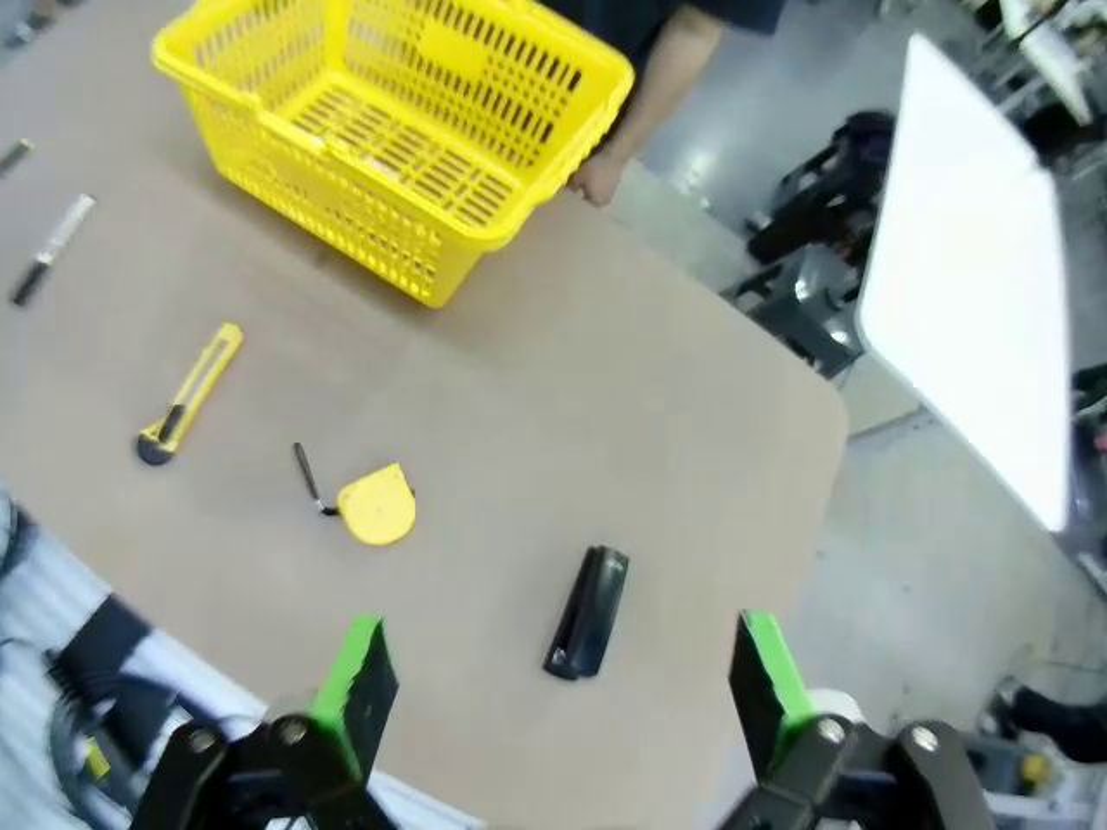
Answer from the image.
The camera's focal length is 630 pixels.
Operator: The basket seen at (405, 128) stays where it is. Does the black stapler need to move up or down in the image to get there?
Robot: Up
Operator: Which horizontal direction in the frame leads the basket seen at (405, 128) to the black stapler?
Robot: Right
Operator: Is the width of the black stapler larger than 6 centimeters?
Robot: Nope
